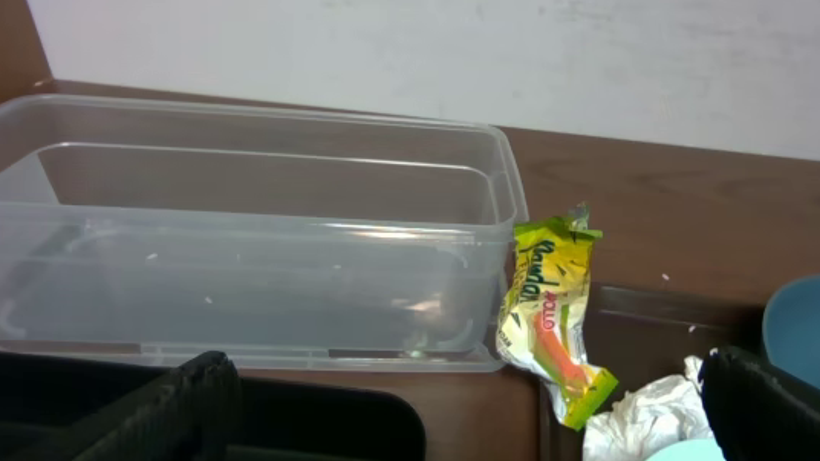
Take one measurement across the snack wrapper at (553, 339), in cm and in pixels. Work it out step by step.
Real size ≈ 10.6 cm
Opposite edges: (541, 220), (563, 424)
Size in the image = √((563 − 541)² + (424 − 220)²) = 205 px
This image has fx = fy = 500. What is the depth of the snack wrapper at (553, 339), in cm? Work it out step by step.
Distance from the camera = focal length × real size / size in the image = 500 × 10.6 / 205 = 25.9 cm
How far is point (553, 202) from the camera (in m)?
0.473
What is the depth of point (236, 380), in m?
0.097
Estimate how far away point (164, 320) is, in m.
0.284
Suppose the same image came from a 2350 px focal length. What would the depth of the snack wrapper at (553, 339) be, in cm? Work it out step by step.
Distance from the camera = focal length × real size / size in the image = 2350 × 10.6 / 205 = 121.5 cm
